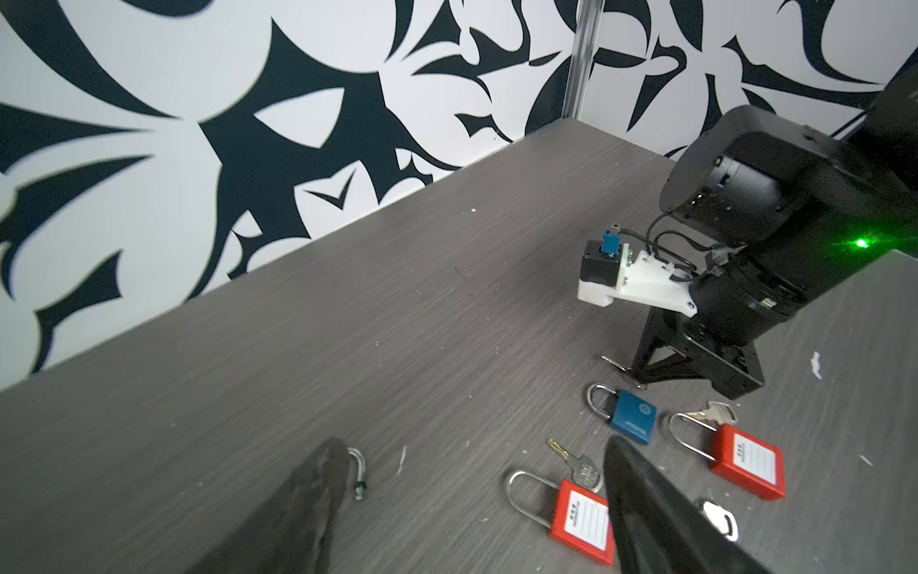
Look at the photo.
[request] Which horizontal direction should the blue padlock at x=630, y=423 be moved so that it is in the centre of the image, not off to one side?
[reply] Left
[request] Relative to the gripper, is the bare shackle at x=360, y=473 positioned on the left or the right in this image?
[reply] Left
